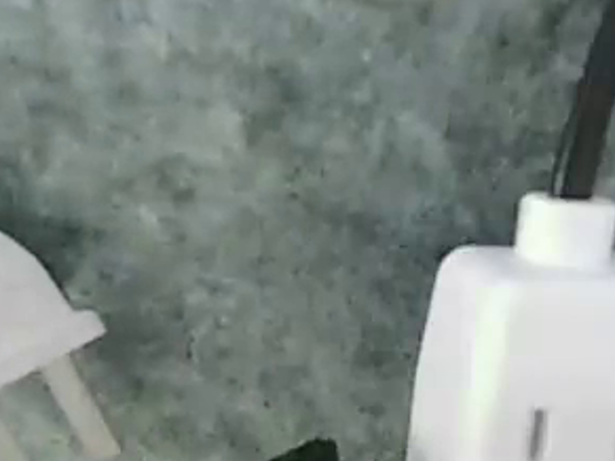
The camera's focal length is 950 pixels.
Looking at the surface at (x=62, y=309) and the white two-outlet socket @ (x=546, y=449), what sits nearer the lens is the white two-outlet socket @ (x=546, y=449).
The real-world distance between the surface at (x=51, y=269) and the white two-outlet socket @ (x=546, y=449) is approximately 7.1 centimeters.
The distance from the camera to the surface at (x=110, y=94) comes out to 12.8 centimeters.
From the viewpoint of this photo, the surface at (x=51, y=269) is 13.5 centimeters away.
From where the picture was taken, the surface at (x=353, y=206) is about 12.8 centimeters away.
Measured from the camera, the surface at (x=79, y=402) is 14.0 centimeters away.
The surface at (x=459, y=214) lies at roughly 12.7 centimeters from the camera.
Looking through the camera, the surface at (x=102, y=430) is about 14.1 centimeters away.
